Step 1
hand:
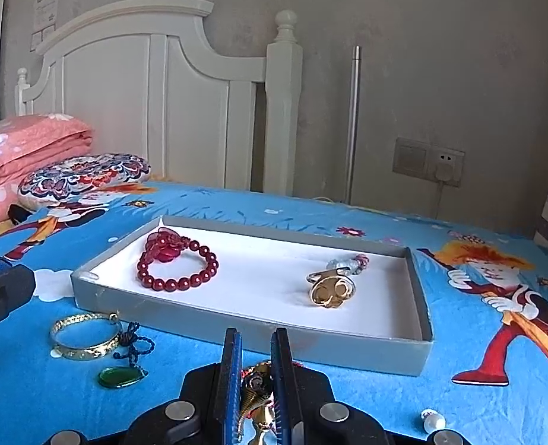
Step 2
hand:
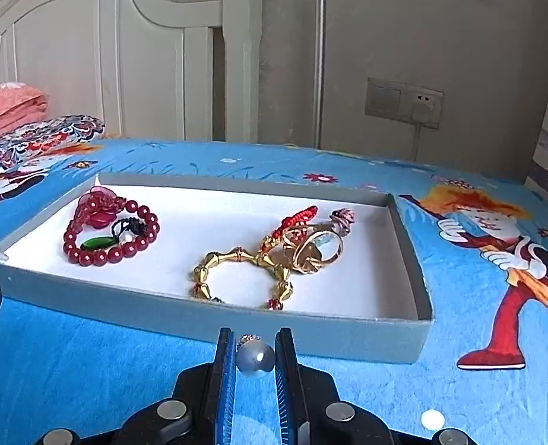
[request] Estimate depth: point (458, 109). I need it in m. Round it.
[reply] Roughly 0.74m from the viewpoint.
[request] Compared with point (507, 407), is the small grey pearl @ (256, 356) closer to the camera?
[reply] yes
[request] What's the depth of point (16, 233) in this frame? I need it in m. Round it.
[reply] Roughly 0.24m from the viewpoint.
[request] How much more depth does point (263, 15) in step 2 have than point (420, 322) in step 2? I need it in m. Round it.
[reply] 0.64m farther.
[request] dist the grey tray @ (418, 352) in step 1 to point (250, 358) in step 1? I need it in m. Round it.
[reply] Around 0.12m, point to point.
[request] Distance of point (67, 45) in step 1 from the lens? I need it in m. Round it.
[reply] Estimated at 1.25m.
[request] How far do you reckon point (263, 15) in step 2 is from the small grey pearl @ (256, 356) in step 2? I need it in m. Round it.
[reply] Roughly 0.90m.
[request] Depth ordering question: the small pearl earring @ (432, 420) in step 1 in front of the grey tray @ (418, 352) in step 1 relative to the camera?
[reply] yes
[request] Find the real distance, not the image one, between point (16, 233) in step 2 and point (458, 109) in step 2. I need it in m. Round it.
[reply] About 0.84m.
